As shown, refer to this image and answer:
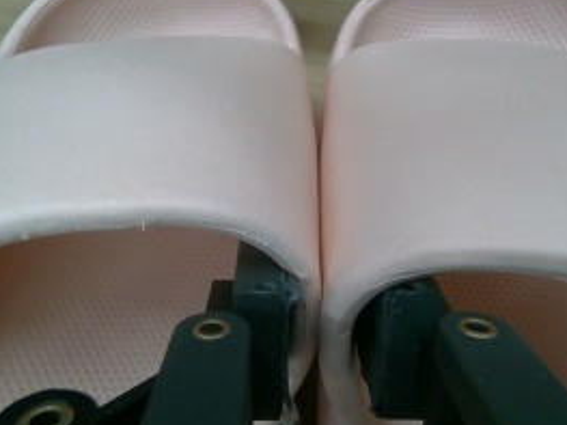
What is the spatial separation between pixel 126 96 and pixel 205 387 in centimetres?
5.9

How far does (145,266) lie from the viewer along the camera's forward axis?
15.6 cm

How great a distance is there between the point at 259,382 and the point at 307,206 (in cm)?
3.4

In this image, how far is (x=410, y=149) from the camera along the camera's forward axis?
0.283 ft

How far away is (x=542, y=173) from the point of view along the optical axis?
0.255ft

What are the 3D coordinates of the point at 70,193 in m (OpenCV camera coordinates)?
(-0.035, -0.003, 0.076)

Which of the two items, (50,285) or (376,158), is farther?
(50,285)

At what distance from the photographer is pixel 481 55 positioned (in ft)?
0.34

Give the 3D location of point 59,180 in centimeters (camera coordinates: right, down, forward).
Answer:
(-3.7, -0.5, 7.8)

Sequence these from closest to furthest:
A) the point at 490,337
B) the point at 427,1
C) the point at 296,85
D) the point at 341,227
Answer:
the point at 490,337 < the point at 341,227 < the point at 296,85 < the point at 427,1

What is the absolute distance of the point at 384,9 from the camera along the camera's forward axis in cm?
14.4

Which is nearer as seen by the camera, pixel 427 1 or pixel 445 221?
pixel 445 221

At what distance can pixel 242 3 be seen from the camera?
0.541 feet

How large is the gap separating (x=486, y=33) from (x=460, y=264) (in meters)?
0.10

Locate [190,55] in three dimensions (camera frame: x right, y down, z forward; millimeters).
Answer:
(-20, -33, 100)

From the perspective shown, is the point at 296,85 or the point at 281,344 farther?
the point at 296,85

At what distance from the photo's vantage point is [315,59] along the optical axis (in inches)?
7.77

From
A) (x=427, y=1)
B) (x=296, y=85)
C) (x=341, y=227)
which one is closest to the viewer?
(x=341, y=227)

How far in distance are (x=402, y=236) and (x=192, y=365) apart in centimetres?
3.7

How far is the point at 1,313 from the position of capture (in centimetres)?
13.0

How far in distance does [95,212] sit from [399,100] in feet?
0.20

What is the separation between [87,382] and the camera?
0.387ft

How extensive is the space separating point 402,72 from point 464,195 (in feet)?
0.13
